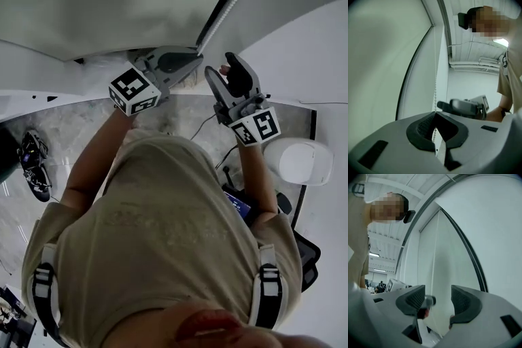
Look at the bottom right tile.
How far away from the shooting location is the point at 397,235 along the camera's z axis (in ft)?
5.208

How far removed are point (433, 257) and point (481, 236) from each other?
0.504 metres

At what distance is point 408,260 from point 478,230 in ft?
3.148

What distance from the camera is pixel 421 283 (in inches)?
26.60

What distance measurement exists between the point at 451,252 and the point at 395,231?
207.2cm

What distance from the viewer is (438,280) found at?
467 millimetres

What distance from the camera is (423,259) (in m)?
0.796

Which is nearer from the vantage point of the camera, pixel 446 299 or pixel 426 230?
pixel 446 299

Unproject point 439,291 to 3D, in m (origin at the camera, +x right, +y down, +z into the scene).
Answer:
(0.039, 0.278, 0.429)

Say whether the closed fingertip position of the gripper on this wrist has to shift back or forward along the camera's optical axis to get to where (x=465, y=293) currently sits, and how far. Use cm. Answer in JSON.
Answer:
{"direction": "back", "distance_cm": 5.1}

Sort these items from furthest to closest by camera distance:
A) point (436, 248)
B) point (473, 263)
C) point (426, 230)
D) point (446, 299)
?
point (426, 230) > point (436, 248) > point (446, 299) > point (473, 263)

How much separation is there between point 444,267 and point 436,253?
0.207 meters

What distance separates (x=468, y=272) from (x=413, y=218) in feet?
5.265

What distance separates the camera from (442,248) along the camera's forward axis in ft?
1.738

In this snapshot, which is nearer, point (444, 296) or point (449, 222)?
point (444, 296)

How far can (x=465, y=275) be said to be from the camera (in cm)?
30.8

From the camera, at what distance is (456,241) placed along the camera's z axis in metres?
0.420

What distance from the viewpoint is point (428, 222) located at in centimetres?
108.3

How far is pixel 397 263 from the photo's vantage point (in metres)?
3.214

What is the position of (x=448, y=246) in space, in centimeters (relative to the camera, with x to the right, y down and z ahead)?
(13.1, -13.6, 47.2)

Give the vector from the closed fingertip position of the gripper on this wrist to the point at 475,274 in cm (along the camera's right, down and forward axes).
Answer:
(25.0, 2.9, 15.3)

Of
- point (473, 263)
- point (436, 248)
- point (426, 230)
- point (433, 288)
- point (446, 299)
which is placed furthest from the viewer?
point (426, 230)

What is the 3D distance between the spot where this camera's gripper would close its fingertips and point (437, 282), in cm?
40.0

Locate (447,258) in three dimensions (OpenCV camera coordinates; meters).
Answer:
(0.112, -0.026, 0.455)

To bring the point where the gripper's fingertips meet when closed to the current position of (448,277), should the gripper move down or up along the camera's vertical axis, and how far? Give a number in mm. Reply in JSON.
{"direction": "down", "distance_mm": 86}

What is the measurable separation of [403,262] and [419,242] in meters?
1.017

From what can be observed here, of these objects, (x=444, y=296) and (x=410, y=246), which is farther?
(x=410, y=246)
